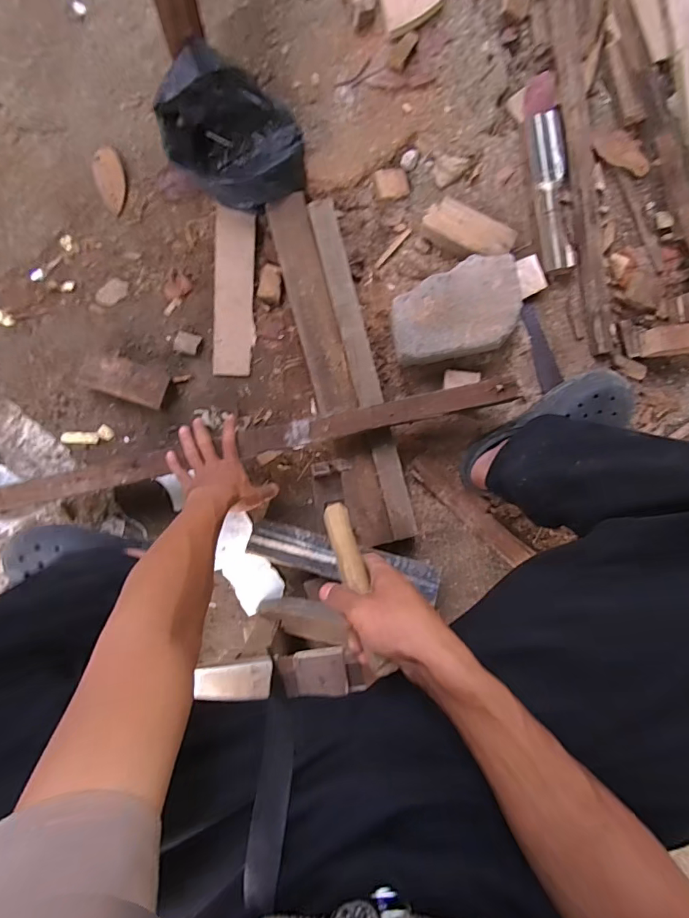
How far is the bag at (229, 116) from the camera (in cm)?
65.8
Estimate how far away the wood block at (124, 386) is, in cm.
72.1
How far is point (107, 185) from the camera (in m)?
0.70
